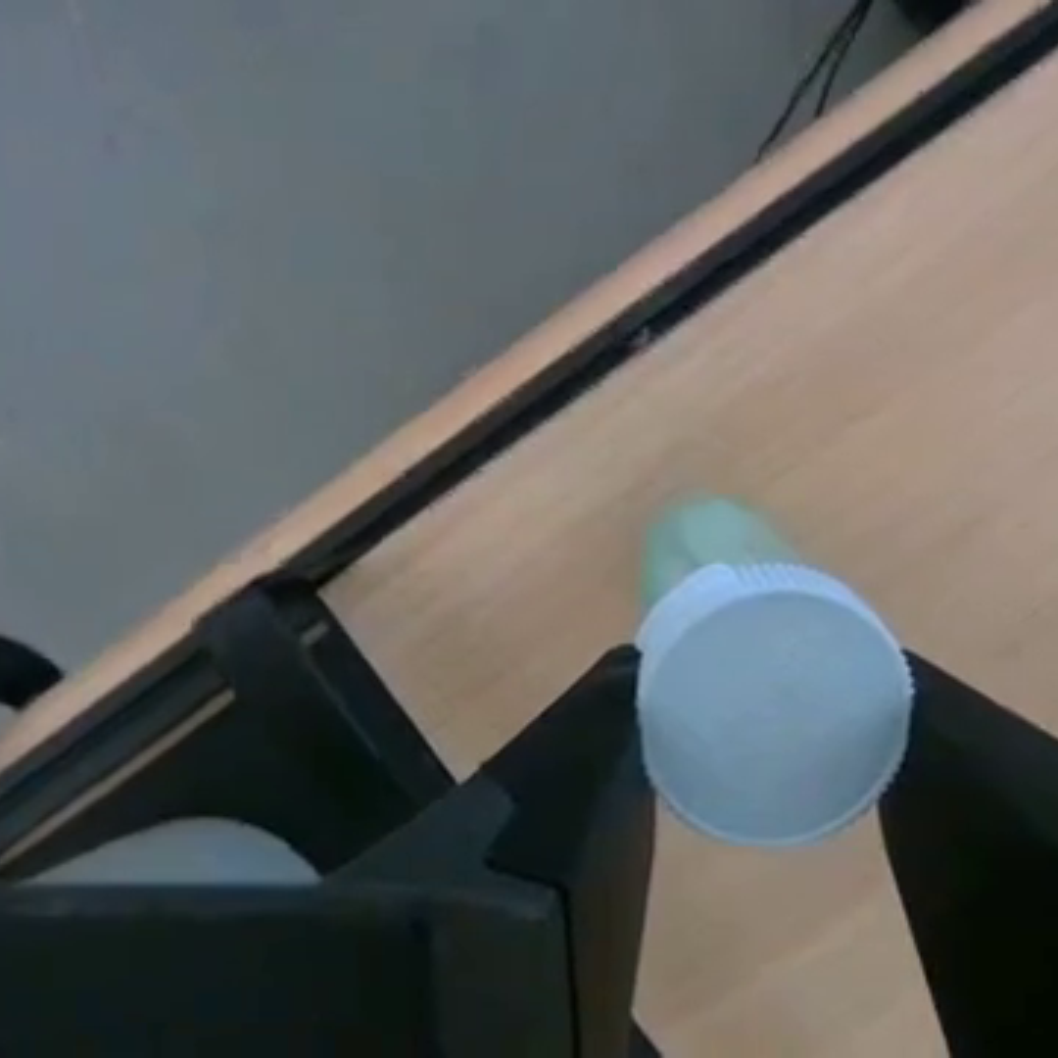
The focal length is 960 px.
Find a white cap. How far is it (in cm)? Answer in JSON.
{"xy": [750, 706], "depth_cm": 8.5}
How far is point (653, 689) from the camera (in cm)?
8.5
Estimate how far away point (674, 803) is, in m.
0.087
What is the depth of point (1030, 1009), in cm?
6.7
